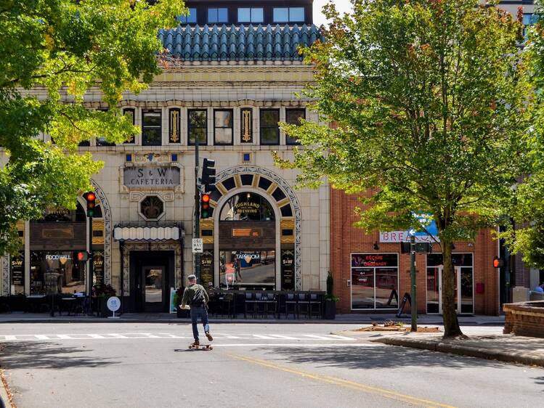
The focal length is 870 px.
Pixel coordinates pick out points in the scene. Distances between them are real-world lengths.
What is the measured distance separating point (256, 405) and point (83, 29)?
31.7 ft

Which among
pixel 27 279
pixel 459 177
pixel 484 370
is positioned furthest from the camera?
pixel 27 279

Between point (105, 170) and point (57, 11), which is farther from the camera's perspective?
point (105, 170)

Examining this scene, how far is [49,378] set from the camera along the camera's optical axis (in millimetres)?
14170

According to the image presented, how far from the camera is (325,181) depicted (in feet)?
128

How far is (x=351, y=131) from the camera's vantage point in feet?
70.0

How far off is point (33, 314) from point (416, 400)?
28.4 metres

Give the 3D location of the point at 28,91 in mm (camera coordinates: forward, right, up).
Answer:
(37964, -10612, 4894)

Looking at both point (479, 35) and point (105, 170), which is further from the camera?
point (105, 170)

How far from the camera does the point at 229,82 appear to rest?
38812 mm

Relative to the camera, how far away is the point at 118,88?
20.0 m

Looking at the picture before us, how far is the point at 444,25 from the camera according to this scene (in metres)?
21.3

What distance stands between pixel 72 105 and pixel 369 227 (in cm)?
857

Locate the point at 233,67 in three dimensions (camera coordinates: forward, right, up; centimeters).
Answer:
(3891, -172, 609)

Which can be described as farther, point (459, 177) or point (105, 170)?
point (105, 170)

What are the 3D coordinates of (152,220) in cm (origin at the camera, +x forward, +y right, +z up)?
(3856, -528, -72)

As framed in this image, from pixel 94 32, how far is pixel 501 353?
1056cm

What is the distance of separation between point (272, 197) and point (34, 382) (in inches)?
1008

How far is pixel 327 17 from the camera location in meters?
22.4

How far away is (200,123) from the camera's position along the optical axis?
128 feet

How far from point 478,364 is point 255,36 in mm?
26208

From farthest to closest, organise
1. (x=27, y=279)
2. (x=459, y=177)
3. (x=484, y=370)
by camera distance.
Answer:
1. (x=27, y=279)
2. (x=459, y=177)
3. (x=484, y=370)

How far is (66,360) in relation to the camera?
684 inches
